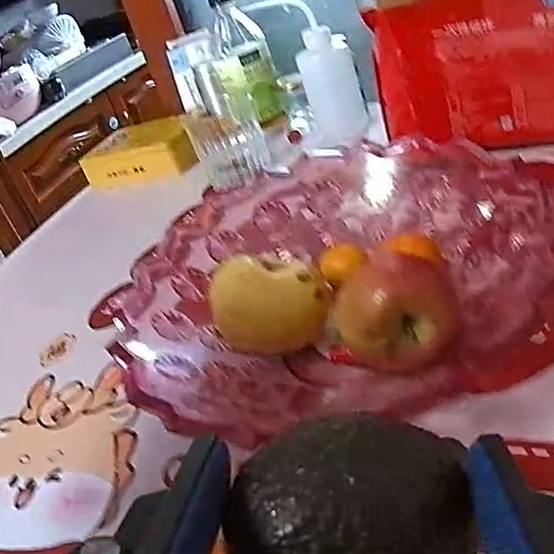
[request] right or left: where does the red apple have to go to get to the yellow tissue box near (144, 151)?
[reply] left
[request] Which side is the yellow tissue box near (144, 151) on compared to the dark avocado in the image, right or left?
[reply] left
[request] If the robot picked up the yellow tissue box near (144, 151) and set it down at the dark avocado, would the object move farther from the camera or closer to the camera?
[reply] closer
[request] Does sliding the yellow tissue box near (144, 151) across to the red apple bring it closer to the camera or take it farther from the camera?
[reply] closer
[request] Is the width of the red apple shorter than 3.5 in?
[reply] yes
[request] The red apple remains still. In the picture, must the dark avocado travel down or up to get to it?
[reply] up
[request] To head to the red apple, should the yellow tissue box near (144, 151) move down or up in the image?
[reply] down
